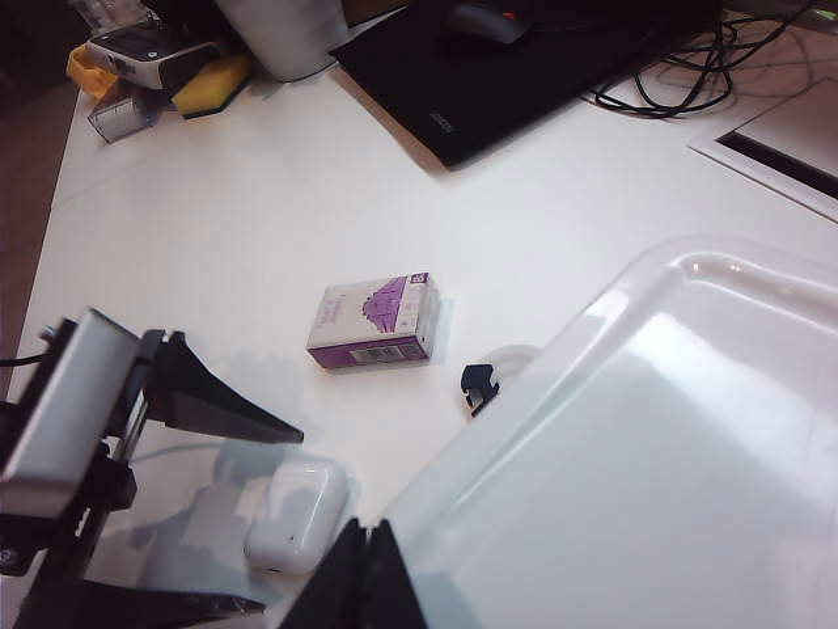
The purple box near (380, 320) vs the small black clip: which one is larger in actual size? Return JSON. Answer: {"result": "purple box"}
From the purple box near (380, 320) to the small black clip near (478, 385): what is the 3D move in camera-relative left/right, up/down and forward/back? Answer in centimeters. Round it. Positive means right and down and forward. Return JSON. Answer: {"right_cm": 5, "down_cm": 3, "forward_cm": -4}
